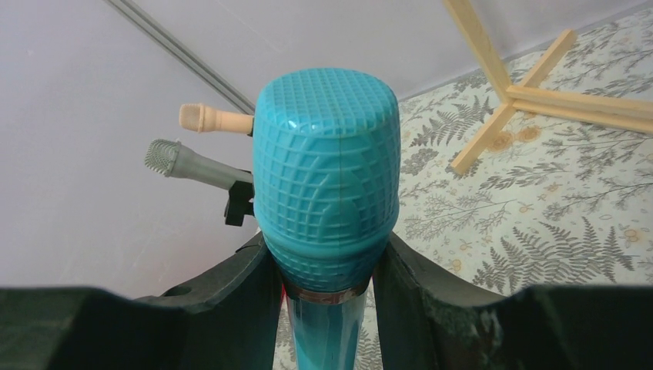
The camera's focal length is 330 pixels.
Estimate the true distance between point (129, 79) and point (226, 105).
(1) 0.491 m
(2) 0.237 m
(2)
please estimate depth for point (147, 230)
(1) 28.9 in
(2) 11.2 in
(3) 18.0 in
(1)
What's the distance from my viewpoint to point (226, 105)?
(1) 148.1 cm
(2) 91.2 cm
(2)
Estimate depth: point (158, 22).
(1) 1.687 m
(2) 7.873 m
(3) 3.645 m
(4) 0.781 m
(4)
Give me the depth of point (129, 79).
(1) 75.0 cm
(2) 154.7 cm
(1)
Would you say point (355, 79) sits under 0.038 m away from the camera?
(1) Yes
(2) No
(2)
